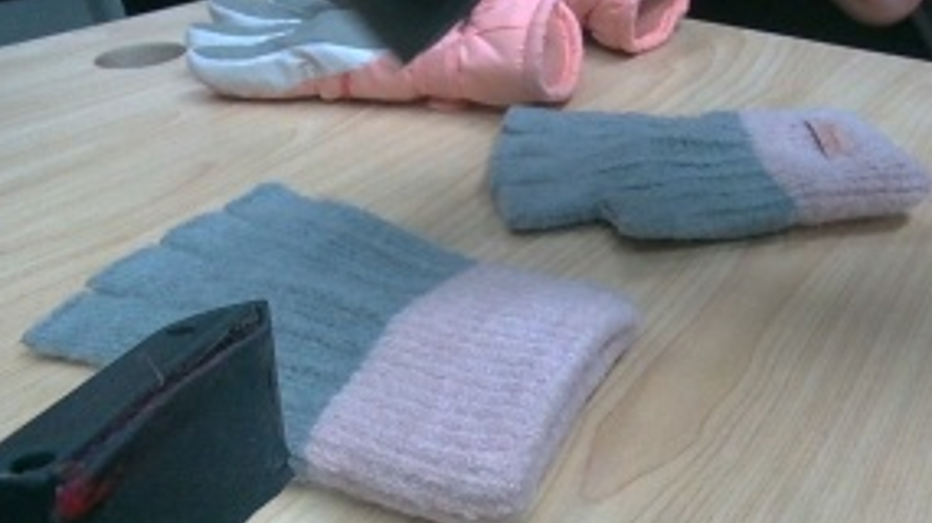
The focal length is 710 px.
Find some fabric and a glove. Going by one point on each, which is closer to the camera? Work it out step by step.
Fabric: at (727, 174), depth ≈ 26.4 cm
Glove: at (289, 47), depth ≈ 33.8 cm
Depths: 26.4 < 33.8
Closer: fabric
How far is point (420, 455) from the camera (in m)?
0.15
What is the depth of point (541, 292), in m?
0.19
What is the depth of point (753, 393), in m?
0.19
